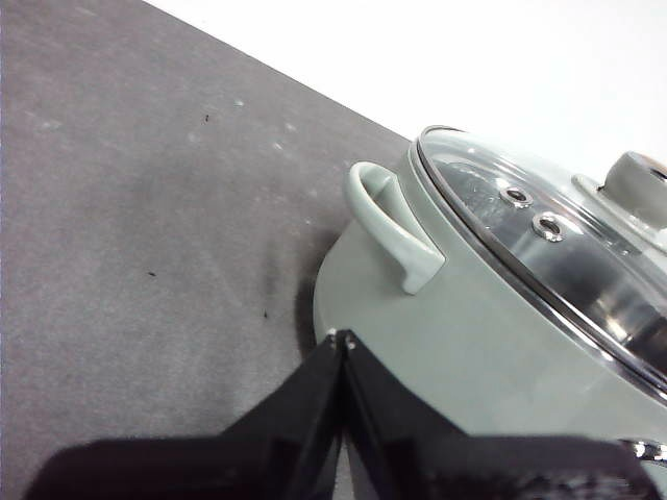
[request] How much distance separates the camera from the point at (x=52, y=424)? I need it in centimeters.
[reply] 19.2
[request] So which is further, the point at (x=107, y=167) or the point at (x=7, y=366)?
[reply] point at (x=107, y=167)
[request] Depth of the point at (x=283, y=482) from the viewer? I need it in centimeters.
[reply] 6.3
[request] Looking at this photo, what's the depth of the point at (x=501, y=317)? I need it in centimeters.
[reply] 19.2
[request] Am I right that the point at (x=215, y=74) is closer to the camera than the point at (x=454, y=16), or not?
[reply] Yep.
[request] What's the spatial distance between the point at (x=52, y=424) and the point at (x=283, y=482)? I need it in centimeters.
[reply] 17.4
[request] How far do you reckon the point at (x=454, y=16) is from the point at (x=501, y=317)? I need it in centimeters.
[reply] 64.1
